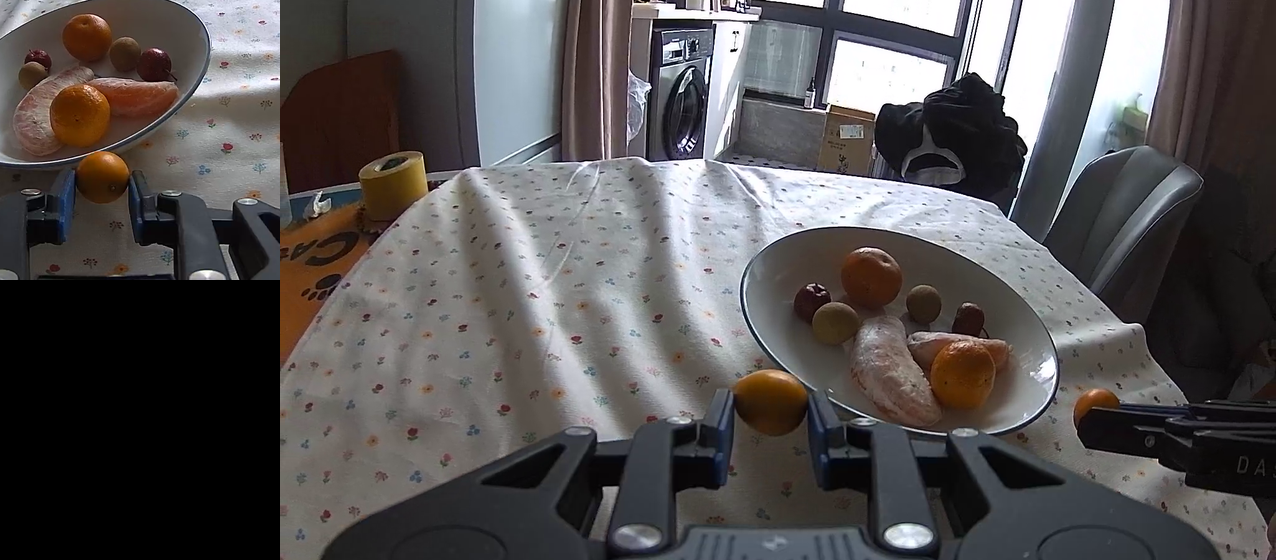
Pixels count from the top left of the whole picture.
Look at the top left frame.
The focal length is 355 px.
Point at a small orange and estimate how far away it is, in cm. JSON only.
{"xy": [103, 176], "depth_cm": 12.8}
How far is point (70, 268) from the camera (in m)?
0.173
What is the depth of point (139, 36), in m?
0.306
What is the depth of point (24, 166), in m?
0.186
